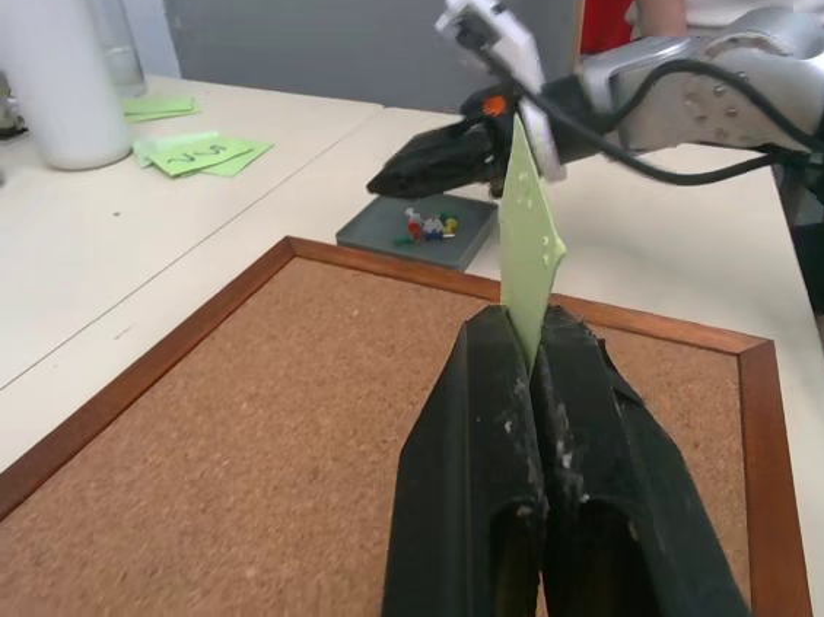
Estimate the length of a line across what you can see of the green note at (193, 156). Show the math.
Actual size ≈ 8.7 cm
Opposite edges: (159, 166), (249, 142)
Size in pixels = √((249 − 159)² + (166 − 142)²) = 93 px
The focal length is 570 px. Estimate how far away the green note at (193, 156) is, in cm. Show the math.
Depth = focal length × actual size / size in pixels = 570 × 8.7 / 93 = 53.3 cm
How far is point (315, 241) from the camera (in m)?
0.395
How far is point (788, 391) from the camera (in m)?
0.283
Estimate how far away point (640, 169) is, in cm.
30.7
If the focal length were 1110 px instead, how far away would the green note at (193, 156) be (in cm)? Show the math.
Depth = focal length × actual size / size in pixels = 1110 × 8.7 / 93 = 103.8 cm
